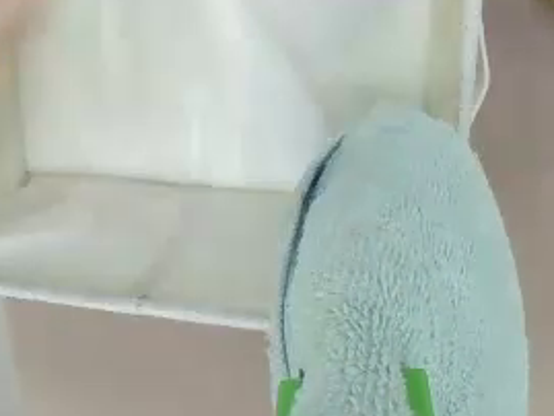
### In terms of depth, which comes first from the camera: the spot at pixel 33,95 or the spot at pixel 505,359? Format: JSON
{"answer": "spot at pixel 505,359"}

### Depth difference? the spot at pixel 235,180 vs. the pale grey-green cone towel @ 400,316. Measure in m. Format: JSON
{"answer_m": 0.300}

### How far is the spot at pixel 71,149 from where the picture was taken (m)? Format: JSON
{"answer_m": 0.467}

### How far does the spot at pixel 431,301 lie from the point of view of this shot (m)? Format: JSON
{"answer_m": 0.165}

